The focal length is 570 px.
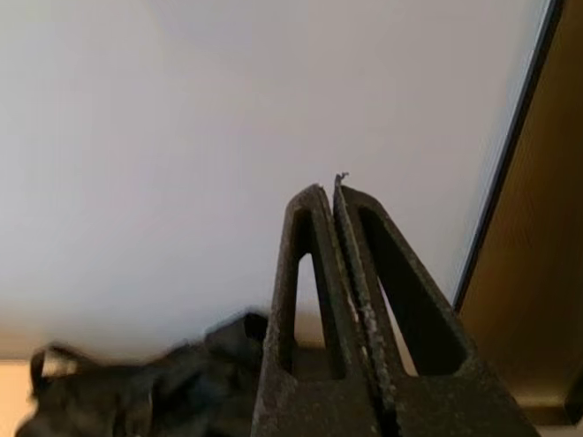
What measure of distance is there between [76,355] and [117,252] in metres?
0.247

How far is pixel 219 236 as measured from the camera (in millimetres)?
726

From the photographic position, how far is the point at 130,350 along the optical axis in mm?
896

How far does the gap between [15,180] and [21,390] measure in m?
0.392

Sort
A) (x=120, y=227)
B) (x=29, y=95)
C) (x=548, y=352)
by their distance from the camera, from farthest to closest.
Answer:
(x=548, y=352) → (x=120, y=227) → (x=29, y=95)

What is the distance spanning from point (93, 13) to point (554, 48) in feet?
1.456

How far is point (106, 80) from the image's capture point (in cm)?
57.7

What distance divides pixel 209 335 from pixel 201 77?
1.241 ft

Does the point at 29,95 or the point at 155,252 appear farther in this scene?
the point at 155,252

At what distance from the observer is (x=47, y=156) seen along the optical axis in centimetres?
63.7

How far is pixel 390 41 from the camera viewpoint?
1.839ft

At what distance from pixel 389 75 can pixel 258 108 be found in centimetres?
13.9

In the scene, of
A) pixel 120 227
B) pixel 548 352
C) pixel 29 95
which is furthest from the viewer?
pixel 548 352

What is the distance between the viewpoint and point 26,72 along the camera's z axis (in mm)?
568

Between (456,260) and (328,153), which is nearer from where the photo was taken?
(328,153)

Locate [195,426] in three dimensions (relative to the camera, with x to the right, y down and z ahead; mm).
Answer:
(-119, 257, 685)

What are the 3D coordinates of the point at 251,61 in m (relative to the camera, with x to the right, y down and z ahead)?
(-0.042, -0.156, 0.569)

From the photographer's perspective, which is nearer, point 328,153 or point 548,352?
point 328,153

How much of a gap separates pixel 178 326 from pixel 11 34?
477 mm

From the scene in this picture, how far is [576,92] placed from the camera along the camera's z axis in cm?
60.1

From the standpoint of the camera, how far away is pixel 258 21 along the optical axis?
1.778ft

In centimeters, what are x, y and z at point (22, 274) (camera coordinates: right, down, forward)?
(-37.9, 7.9, 77.1)

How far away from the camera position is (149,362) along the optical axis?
0.872m
